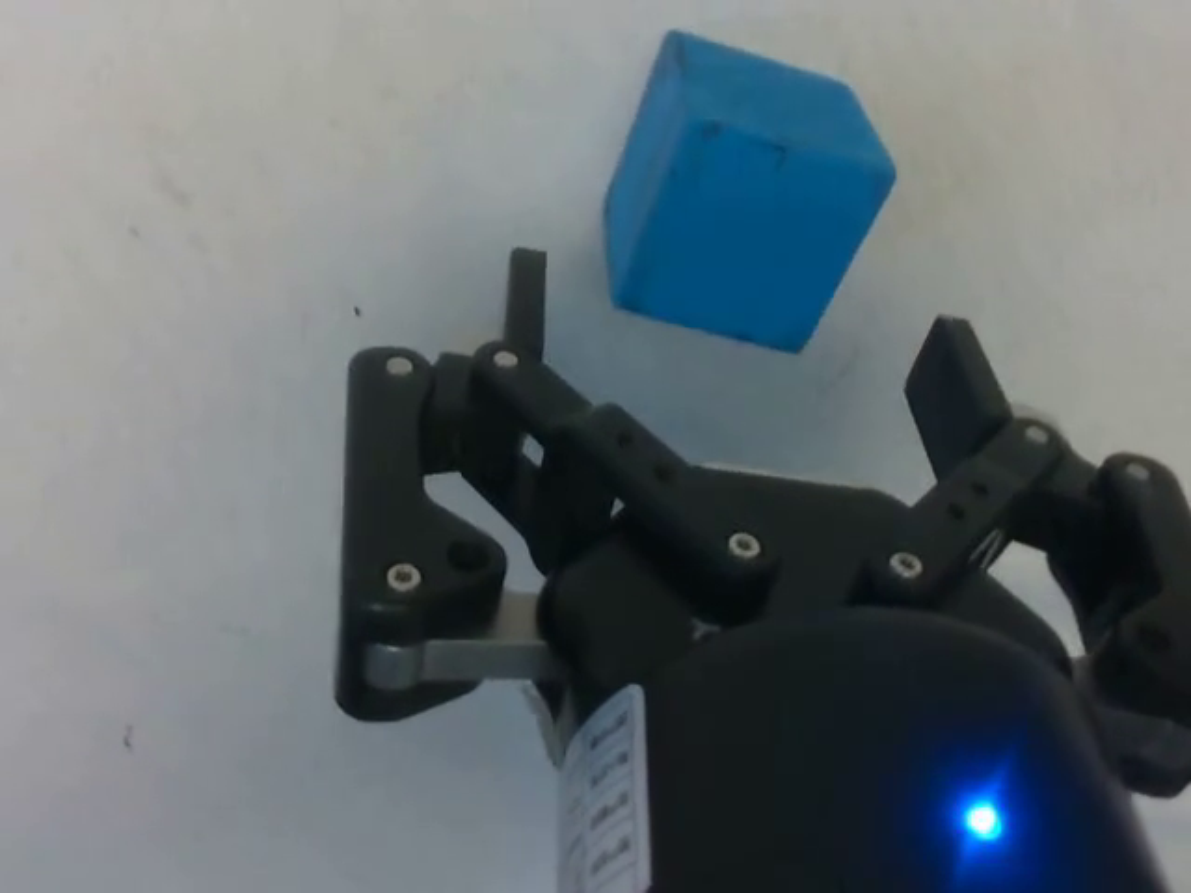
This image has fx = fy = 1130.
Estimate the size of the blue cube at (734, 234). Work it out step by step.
True span ≈ 6.7 cm
Edge pixels: (703, 330), (790, 67)
Apparent span = √((790 − 703)² + (330 − 67)²) = 277 px
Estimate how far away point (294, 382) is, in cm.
33.1
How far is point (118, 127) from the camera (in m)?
0.280
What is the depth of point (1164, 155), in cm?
29.7
